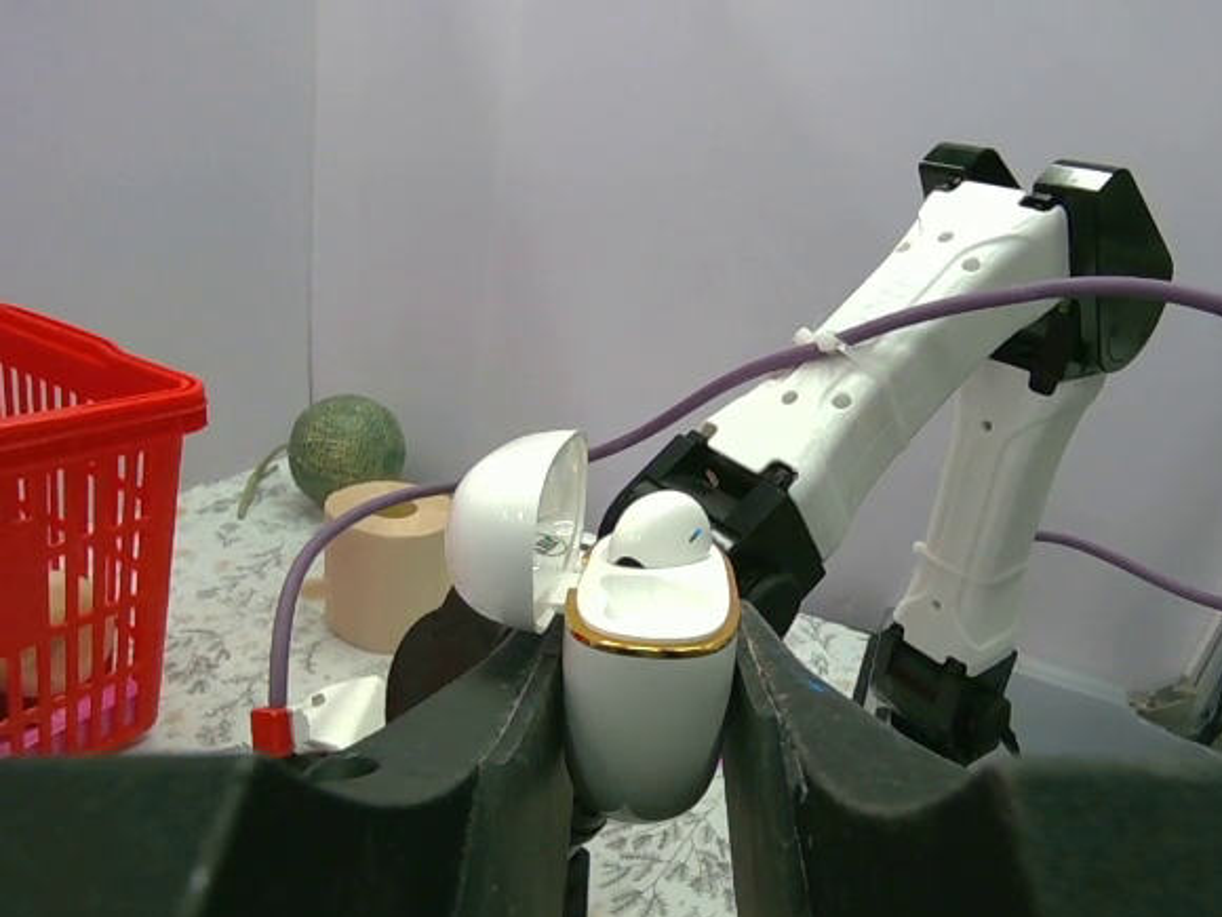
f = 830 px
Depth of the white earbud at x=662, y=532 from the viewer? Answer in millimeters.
Approx. 125 mm.

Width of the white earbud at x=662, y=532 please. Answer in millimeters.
Approx. 15 mm.

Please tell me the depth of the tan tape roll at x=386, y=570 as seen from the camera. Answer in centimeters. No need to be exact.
Approx. 64 cm.

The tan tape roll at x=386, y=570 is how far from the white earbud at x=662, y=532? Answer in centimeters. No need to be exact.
Approx. 56 cm.

